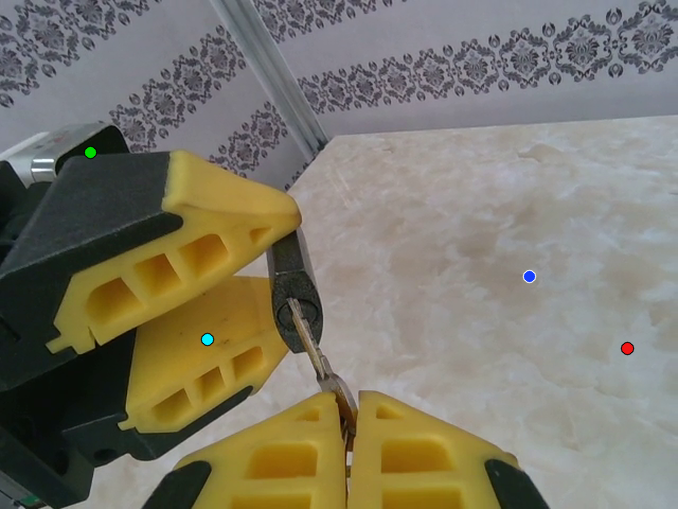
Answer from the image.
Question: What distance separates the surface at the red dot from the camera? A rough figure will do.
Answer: Approx. 0.29 m.

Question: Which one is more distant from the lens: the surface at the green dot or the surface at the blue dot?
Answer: The surface at the blue dot.

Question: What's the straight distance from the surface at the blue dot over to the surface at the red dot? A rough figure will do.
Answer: Approx. 0.10 m.

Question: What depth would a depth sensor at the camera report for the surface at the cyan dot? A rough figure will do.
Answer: Approx. 0.12 m.

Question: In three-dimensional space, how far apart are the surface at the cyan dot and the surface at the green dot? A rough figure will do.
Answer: Approx. 0.09 m.

